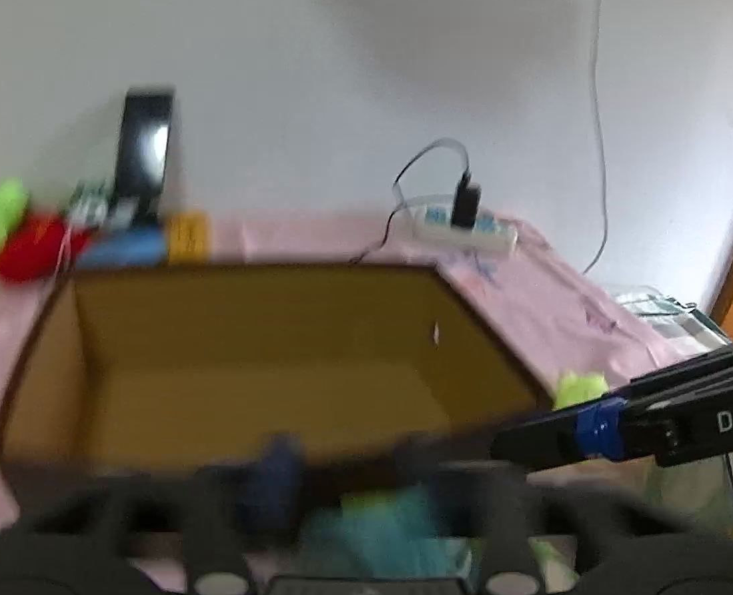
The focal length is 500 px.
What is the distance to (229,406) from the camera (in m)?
0.381

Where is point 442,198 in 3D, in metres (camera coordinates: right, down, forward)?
(0.131, -0.171, 0.847)

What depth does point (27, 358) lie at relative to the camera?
9.51 inches

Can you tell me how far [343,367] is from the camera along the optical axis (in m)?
0.448

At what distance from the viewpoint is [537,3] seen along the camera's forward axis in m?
0.719

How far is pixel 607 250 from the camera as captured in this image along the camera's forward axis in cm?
103.9

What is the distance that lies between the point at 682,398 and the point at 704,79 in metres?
1.205

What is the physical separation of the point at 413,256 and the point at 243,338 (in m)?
0.359

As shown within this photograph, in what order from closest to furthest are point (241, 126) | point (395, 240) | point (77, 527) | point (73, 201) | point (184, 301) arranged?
point (77, 527) → point (184, 301) → point (73, 201) → point (241, 126) → point (395, 240)

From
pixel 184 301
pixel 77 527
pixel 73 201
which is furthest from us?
pixel 73 201

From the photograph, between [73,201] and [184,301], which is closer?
[184,301]

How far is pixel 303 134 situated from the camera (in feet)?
2.360

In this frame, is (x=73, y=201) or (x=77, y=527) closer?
(x=77, y=527)

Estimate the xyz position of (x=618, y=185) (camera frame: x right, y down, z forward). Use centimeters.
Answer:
(54.2, -24.7, 96.3)

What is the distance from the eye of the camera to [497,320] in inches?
22.53

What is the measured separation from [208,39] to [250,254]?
1.038 ft

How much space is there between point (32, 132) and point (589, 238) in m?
1.061

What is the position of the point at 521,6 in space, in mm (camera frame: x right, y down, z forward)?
(261, -498, 716)

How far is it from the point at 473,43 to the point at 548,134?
23.5 cm

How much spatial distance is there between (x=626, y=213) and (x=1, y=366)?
115.6cm

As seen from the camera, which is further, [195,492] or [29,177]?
[29,177]

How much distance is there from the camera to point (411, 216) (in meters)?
0.836

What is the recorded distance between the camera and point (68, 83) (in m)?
0.563
